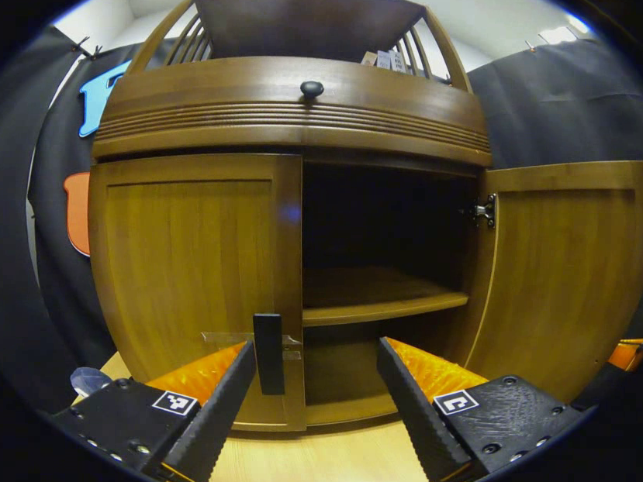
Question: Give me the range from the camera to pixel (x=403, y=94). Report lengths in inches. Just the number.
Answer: 10.2

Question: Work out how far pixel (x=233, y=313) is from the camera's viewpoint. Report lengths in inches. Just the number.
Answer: 10.6

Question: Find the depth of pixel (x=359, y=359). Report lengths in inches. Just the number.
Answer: 21.5

